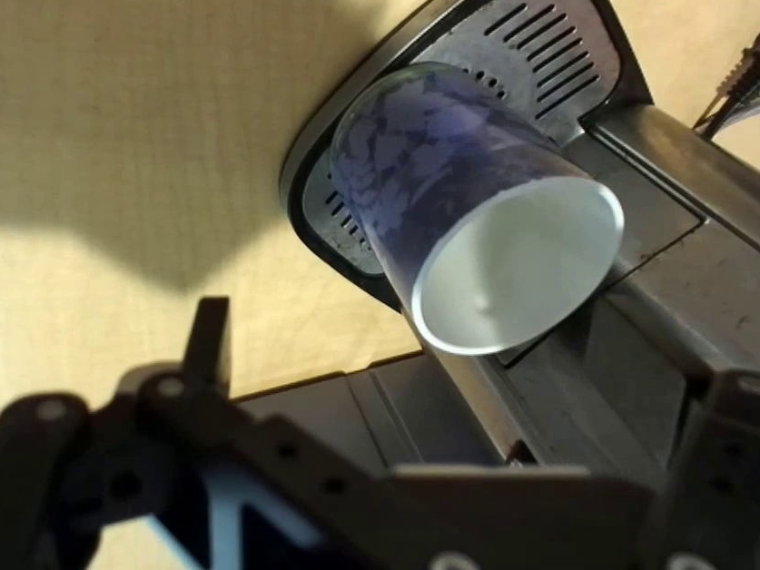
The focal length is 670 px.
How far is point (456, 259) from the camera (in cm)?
24.7
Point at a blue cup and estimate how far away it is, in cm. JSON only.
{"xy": [507, 249], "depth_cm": 25.1}
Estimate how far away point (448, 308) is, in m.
0.245
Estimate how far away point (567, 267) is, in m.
0.248
